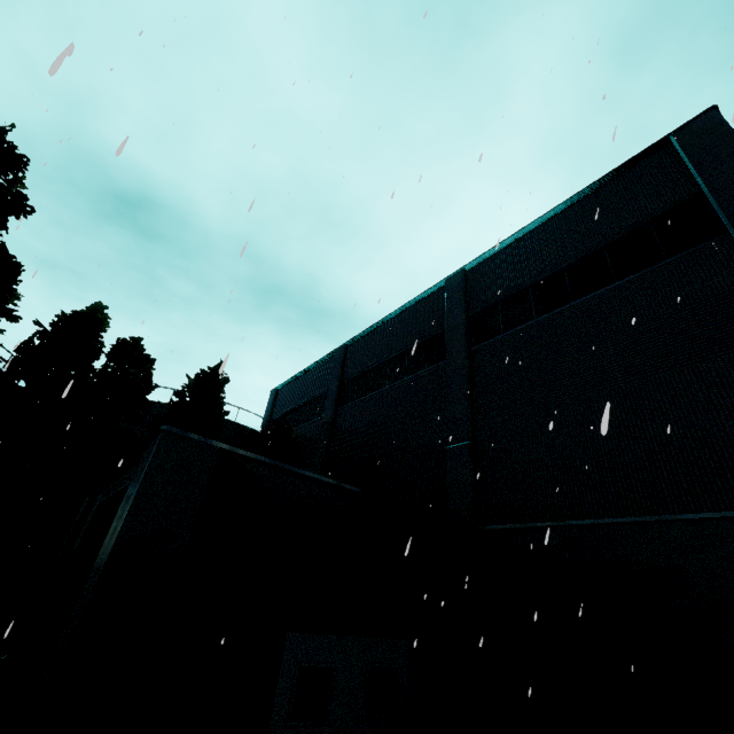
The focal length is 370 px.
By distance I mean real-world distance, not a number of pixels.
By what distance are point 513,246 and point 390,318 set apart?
6613mm

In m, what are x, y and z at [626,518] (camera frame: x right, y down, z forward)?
(5.18, 3.03, 7.31)

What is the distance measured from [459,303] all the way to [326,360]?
394 inches

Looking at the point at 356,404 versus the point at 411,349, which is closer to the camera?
the point at 411,349

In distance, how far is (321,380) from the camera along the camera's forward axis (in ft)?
70.1

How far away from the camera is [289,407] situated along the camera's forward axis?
23.3m

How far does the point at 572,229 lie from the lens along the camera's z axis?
1182 cm

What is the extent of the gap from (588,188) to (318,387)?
15.4 m

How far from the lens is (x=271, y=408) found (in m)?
25.1

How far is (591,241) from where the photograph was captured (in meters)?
11.1

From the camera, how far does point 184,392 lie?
16469mm

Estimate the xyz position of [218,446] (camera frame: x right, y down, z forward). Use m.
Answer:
(-2.49, 1.33, 6.14)

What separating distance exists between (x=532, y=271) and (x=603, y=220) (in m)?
2.35

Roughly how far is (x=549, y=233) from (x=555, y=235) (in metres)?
0.30

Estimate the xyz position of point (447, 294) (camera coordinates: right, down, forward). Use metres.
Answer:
(3.34, -3.01, 15.16)

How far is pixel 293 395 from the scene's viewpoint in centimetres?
2370

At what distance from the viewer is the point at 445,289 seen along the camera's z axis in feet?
50.6

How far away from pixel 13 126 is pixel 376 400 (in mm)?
15129

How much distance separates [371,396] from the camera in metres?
16.7
